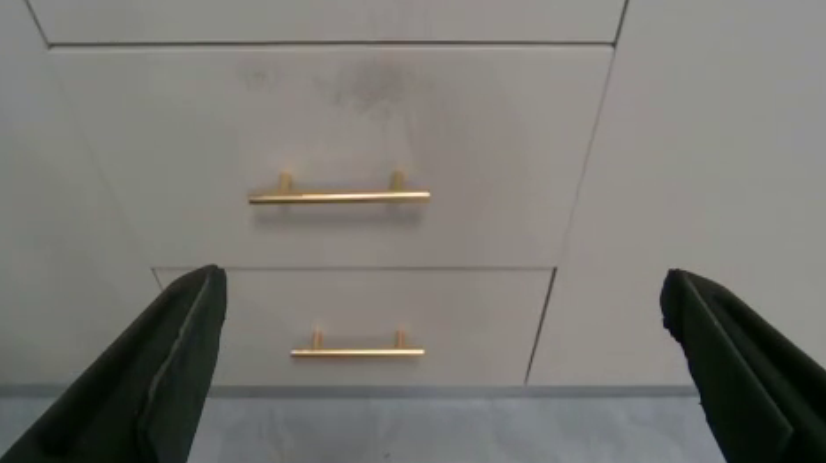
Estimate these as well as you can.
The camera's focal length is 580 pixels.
[INFO] sensor-to-drawer at (466, 115) distance: 430mm.
[INFO] the drawer at (466, 115) actual length: 387mm.
